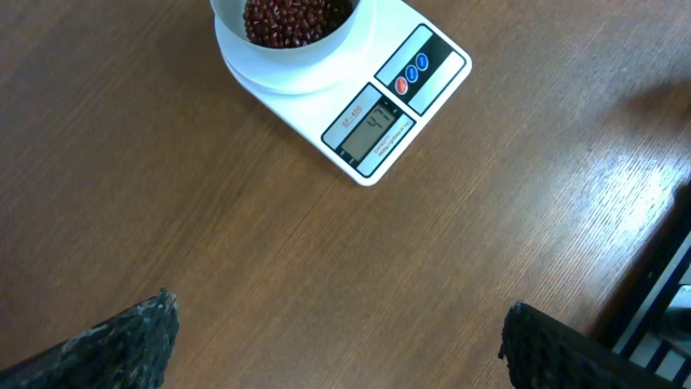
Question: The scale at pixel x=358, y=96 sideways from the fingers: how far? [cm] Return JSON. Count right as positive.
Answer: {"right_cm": 1.1}

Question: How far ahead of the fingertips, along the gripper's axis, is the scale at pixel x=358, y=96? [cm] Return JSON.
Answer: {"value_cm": 24.6}

